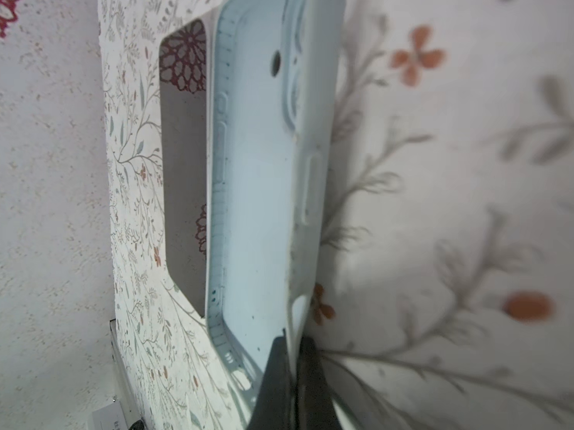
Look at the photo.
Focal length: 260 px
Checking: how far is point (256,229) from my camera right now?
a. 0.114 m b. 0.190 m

a

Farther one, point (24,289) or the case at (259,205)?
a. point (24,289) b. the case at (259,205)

a

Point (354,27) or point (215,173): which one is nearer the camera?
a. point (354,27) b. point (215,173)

a

